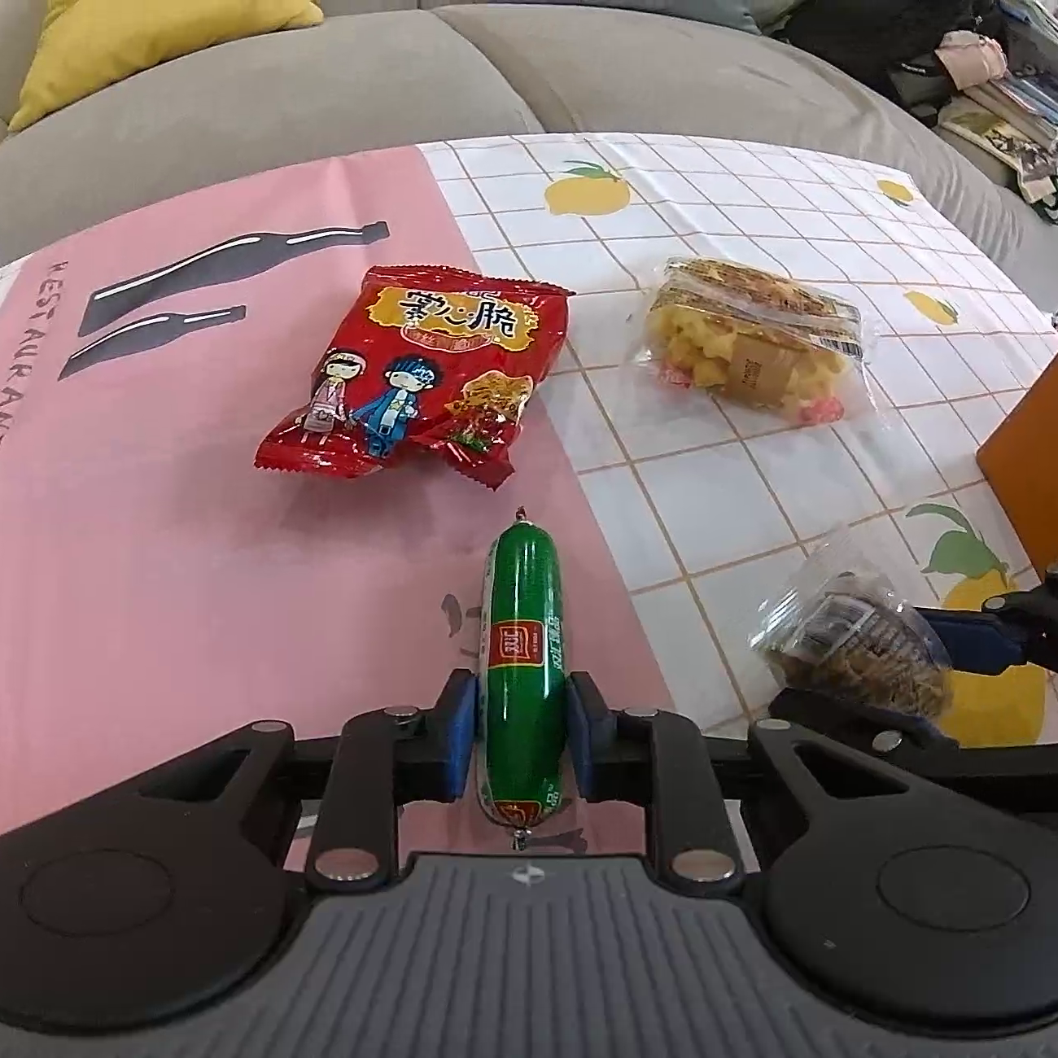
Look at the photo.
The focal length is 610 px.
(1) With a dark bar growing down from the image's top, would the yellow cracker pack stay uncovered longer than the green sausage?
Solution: no
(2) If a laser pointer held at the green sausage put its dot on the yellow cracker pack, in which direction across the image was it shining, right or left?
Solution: right
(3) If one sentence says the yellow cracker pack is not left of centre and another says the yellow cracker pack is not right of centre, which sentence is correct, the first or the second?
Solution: the first
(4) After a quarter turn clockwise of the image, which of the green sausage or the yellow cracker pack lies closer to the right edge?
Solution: the yellow cracker pack
